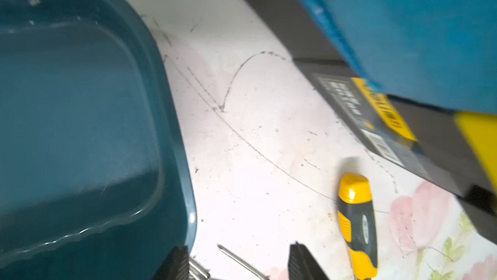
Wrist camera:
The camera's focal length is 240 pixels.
<question>Checking alignment with the box at (29, 136): does the arm go left or right? Answer in a sentence.</question>
<answer>The box at (29, 136) is positioned to the gripper's left.</answer>
